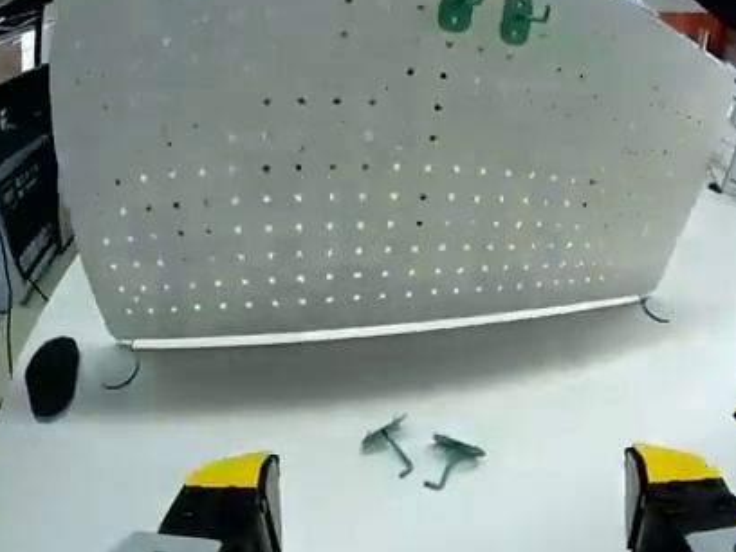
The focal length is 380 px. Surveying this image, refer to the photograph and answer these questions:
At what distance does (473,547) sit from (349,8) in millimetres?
382

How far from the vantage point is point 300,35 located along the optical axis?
0.734 ft

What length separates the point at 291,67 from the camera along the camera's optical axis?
0.777 feet

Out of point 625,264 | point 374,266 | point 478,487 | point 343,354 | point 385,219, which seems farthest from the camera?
point 625,264

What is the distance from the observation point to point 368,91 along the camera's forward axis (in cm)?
25.6

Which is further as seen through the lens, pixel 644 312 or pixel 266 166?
pixel 644 312

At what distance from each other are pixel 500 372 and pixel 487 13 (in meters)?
0.324

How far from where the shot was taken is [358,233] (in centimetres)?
32.3

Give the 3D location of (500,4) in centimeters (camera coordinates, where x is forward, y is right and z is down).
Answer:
(22.3, 8.8, -20.7)

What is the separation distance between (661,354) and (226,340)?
50.5cm

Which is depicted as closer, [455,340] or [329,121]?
[329,121]

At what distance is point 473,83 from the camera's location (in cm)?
26.1

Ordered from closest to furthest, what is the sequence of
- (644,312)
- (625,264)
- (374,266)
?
(374,266) → (625,264) → (644,312)

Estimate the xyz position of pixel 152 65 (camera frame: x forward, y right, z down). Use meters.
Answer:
(0.214, -0.165, -0.146)

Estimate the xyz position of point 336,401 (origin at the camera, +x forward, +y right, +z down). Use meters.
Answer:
(0.322, -0.030, 0.108)

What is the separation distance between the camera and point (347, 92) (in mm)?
254

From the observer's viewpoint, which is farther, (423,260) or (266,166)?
(423,260)

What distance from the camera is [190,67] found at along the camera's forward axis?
221mm

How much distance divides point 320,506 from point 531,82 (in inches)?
14.44

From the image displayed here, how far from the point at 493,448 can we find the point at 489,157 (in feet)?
0.806

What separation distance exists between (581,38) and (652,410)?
1.227 feet

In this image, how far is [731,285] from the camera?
0.516 metres

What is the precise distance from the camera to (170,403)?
11.92 inches
